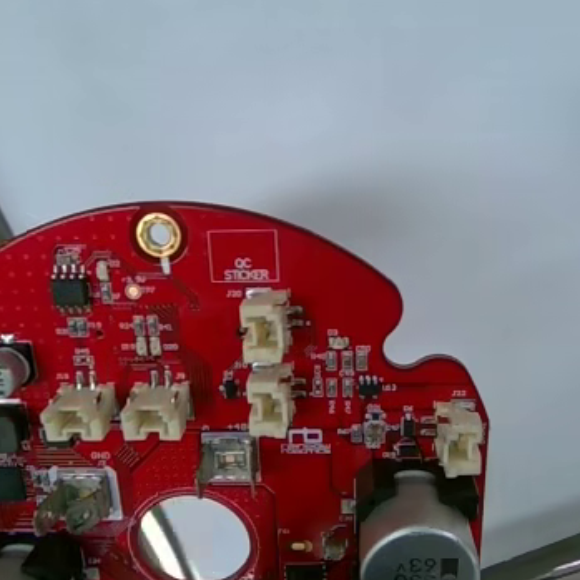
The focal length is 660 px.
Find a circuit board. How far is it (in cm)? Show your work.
Pixel: (130, 363)
Endpoints: (10, 534), (400, 309)
Span in pixels = √((400 − 10)² + (534 − 309)²) = 450 px
True span ≈ 7.2 cm
Distance from the camera = focal length × true span ÷ span in pixels = 660 × 7.2 ÷ 450 = 10.6 cm
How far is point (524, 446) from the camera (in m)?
0.176
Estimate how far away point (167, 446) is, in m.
0.100
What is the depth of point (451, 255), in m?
0.158
